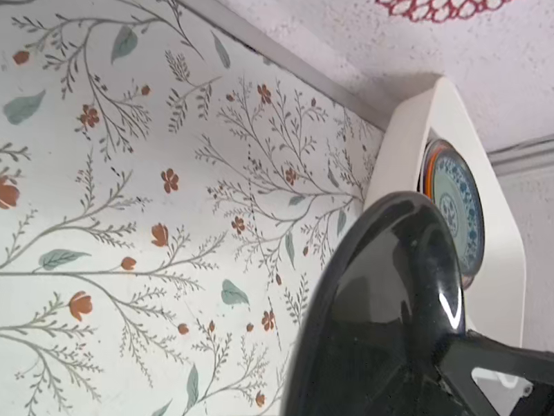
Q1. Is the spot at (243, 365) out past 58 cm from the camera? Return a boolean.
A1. false

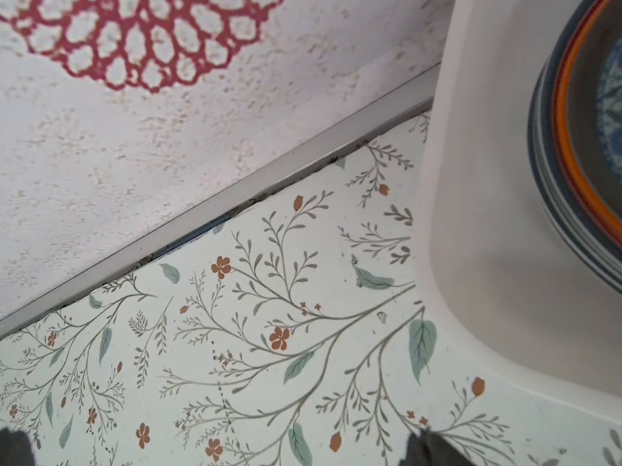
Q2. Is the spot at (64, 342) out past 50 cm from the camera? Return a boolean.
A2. false

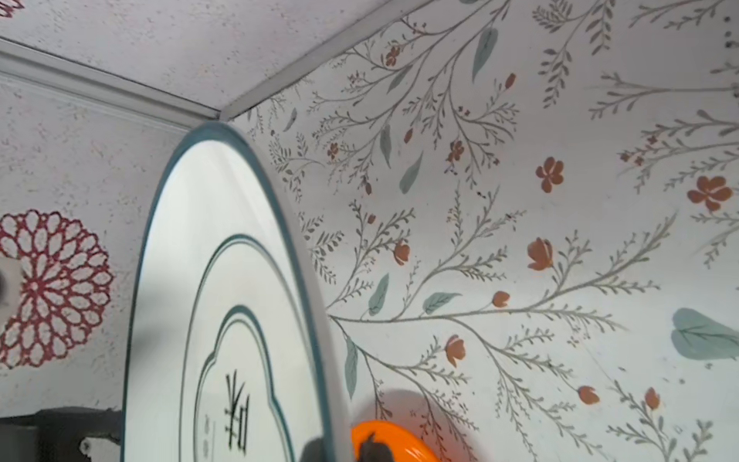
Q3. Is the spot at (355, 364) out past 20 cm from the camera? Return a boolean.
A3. true

